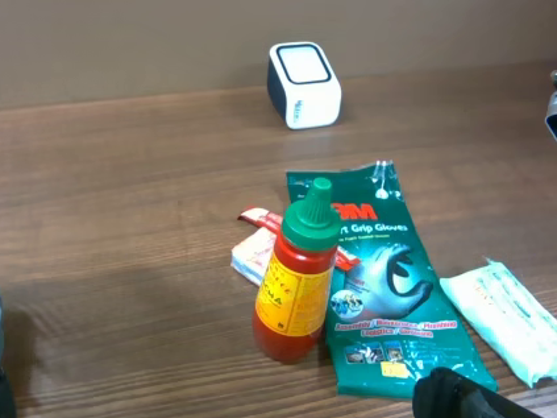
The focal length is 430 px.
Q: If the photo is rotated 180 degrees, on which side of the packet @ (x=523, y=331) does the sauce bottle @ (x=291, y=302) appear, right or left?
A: right
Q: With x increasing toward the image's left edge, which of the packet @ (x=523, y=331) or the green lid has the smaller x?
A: the packet
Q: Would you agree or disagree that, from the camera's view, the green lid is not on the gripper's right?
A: disagree
